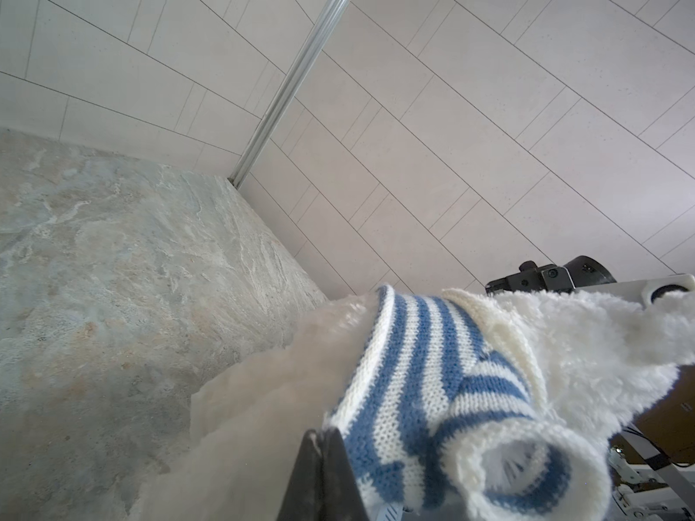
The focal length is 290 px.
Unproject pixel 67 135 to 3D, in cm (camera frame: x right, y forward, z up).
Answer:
(-54.2, 52.8, 22.7)

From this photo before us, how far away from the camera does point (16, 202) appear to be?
1.193 feet

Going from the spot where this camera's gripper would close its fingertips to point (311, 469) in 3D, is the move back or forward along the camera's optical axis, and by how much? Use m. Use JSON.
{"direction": "back", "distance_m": 0.021}

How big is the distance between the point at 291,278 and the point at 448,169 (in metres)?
0.46

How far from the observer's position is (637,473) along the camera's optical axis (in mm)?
987

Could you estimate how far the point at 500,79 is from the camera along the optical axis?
0.70 meters

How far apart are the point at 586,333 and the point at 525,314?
0.089ft

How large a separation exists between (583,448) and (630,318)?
95 millimetres

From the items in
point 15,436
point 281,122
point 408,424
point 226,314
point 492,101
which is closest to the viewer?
point 408,424

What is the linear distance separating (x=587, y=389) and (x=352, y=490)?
0.466 feet

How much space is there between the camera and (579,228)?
670mm

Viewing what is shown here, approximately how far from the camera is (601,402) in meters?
0.15

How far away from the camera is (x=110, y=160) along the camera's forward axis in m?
0.57

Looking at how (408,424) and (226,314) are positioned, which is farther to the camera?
(226,314)

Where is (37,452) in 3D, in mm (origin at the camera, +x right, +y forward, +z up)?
(-273, 221, -157)

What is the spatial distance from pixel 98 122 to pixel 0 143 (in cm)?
17.6

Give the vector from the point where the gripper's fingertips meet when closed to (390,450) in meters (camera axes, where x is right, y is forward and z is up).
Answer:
(0.023, 0.003, -0.002)

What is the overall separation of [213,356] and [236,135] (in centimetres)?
65.2

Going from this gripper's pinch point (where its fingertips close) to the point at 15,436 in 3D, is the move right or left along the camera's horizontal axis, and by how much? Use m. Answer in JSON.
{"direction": "left", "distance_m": 0.280}

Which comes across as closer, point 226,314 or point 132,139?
point 226,314

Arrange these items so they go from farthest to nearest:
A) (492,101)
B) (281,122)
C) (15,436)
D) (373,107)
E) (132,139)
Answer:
(281,122) > (373,107) > (492,101) > (132,139) > (15,436)

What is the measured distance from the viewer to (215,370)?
40.3 centimetres

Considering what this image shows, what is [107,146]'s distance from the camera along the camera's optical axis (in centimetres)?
59.5

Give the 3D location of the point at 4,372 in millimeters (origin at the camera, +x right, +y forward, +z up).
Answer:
(-326, 241, -99)

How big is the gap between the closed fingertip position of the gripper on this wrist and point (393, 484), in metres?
0.03

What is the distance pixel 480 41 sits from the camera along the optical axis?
0.70 meters
